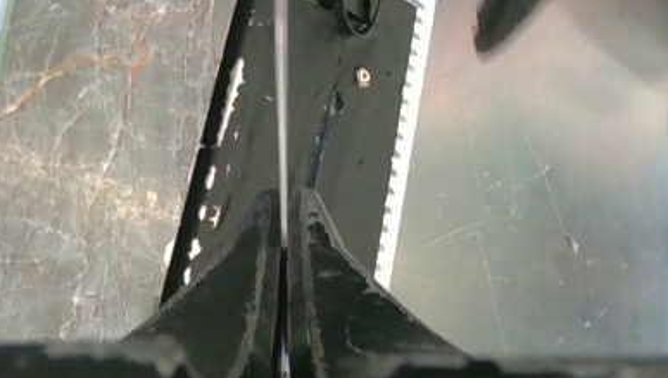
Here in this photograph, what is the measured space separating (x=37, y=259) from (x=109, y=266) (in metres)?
0.031

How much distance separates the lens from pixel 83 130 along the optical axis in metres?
0.305

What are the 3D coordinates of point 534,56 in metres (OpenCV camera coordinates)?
(0.143, -0.096, 0.537)

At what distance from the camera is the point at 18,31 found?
28.7 cm

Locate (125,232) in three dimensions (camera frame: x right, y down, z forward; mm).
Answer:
(-89, 18, 315)

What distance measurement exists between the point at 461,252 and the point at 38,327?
0.854 feet

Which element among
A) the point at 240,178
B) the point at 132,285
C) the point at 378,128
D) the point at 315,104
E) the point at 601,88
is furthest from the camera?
the point at 601,88

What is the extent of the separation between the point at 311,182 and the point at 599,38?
337 millimetres

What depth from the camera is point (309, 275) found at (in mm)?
99

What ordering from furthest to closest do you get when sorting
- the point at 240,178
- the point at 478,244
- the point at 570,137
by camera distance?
the point at 570,137
the point at 478,244
the point at 240,178

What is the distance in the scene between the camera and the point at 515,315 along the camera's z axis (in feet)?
1.626

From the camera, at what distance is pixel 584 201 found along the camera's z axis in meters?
0.566

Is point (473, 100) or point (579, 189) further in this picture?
point (579, 189)

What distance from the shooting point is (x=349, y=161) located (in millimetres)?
403

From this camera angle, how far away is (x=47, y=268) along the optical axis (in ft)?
0.958

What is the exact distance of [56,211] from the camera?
295 millimetres

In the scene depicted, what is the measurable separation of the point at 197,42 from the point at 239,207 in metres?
0.081

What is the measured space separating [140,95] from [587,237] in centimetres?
37.0

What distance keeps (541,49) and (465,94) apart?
101 mm

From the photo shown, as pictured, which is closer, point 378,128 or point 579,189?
point 378,128

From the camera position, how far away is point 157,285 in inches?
12.77

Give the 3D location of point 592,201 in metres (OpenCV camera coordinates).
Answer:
(0.193, 0.008, 0.574)

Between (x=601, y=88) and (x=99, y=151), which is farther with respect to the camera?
(x=601, y=88)
